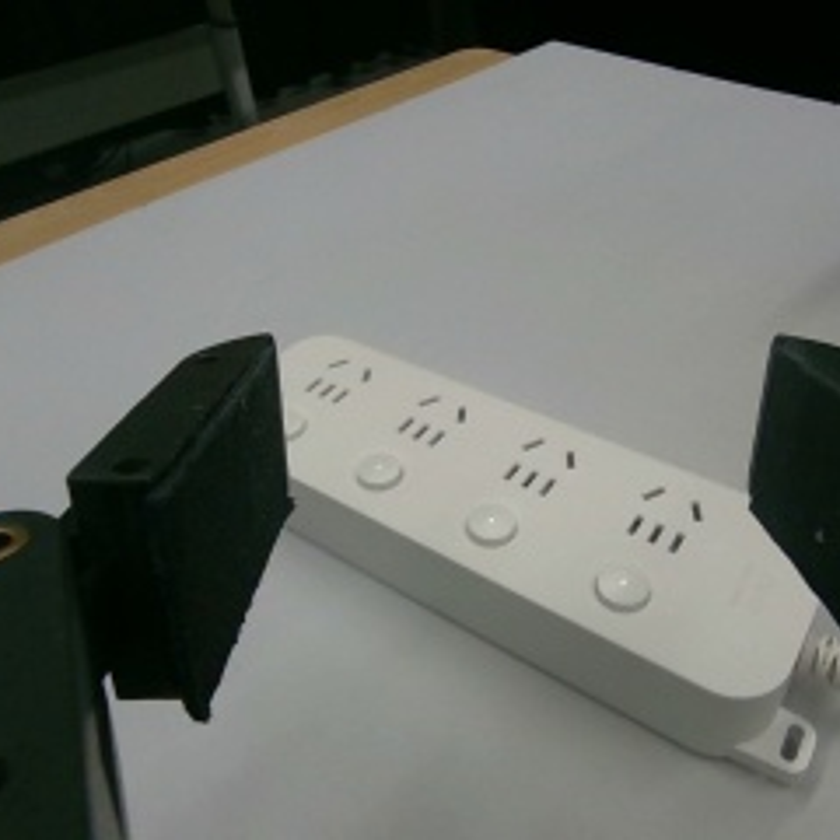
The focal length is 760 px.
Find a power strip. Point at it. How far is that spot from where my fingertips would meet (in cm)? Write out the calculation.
Where the fingertips would meet: pixel (502, 387), depth: about 10.8 cm
Power strip: pixel (533, 526), depth: about 22.6 cm
Ahead = object depth - fingertip depth = 22.6 - 10.8 = 11.8 cm
Right of the fingertips: about 1.4 cm
Down from the fingertips: about 3.6 cm
Distance = sqrt(ahead^2 + right^2 + down^2) = sqrt(11.8^2 + 1.4^2 + 3.6^2) = 12.4 cm
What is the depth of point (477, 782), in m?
0.200
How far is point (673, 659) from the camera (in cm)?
19.1
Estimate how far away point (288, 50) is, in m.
2.012
